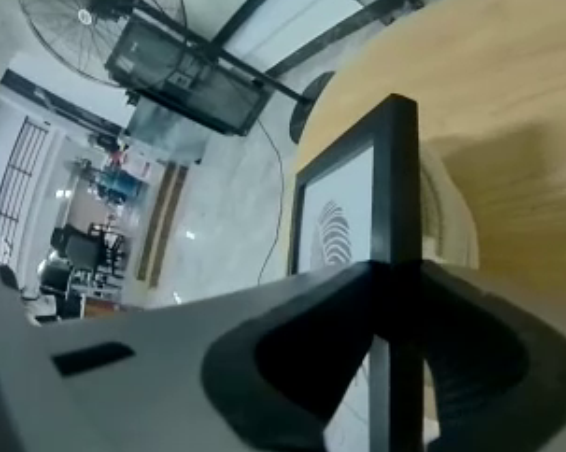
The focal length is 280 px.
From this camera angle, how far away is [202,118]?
208.0 cm

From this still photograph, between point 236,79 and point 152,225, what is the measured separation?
2.241m

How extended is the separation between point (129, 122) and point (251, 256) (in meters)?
1.988

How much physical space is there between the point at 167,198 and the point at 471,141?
3.677m

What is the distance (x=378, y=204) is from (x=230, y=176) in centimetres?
211.2

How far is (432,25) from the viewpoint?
0.268 metres

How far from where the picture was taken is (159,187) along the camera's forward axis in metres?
3.514

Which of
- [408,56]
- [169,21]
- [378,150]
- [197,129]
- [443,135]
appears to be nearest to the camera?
[378,150]

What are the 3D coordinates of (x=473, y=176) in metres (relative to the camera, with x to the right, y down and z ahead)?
(0.166, -0.035, 0.212)

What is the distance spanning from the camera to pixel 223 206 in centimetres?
212.8

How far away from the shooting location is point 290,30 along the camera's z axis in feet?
4.430

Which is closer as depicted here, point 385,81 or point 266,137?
point 385,81

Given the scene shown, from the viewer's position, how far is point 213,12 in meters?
1.589

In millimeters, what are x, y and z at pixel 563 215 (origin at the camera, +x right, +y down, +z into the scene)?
(196, 10, 143)

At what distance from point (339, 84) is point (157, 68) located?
5.622 feet

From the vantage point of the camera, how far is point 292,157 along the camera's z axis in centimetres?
144.8

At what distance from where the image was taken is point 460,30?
23.0 centimetres

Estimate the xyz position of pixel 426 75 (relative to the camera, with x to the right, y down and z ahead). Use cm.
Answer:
(16.3, -17.3, 27.0)

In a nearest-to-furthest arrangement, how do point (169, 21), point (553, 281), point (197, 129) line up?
point (553, 281)
point (169, 21)
point (197, 129)

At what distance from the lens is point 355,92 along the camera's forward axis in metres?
0.382

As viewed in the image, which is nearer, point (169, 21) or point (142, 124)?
point (169, 21)

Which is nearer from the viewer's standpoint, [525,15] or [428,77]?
[525,15]

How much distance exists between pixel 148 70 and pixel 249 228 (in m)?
1.169
